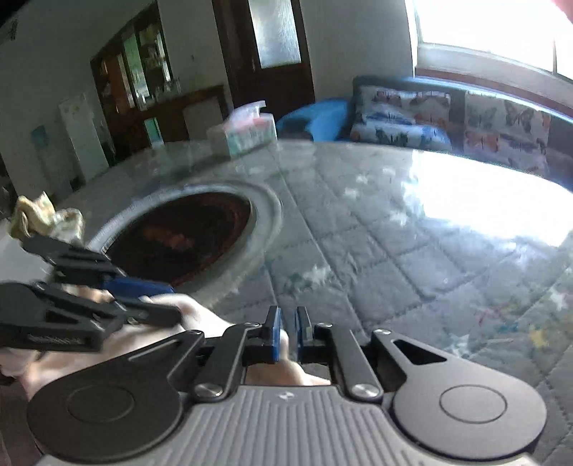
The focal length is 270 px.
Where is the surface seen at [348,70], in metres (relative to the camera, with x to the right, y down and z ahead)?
(0.451, -1.274, 1.580)

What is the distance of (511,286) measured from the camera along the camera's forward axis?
0.558 ft

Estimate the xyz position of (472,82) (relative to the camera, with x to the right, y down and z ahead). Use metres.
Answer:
(1.390, -1.224, 1.326)

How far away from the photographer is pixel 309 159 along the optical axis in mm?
430

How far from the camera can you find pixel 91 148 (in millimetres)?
3119

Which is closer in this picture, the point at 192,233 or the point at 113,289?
the point at 113,289

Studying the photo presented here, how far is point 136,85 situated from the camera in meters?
3.168

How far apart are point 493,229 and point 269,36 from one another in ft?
8.706

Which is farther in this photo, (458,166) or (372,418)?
(458,166)

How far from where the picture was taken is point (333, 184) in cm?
34.9

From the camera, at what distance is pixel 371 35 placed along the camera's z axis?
133.2cm

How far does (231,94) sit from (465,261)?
2.560 m

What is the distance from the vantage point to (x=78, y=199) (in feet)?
1.832

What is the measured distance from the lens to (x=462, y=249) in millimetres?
217

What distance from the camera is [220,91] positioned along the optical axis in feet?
7.236

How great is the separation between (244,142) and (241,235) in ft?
0.934

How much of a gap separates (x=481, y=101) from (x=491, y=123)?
0.473ft

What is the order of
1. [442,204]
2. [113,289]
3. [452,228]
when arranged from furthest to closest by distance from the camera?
[442,204], [452,228], [113,289]

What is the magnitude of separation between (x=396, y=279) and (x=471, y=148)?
1.504 m

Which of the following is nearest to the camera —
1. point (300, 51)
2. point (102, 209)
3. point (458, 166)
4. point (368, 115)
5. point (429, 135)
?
point (458, 166)

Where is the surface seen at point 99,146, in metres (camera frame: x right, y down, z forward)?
(-2.952, -1.597, 3.225)

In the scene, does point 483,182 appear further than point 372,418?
Yes

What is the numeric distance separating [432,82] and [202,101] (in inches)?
84.00
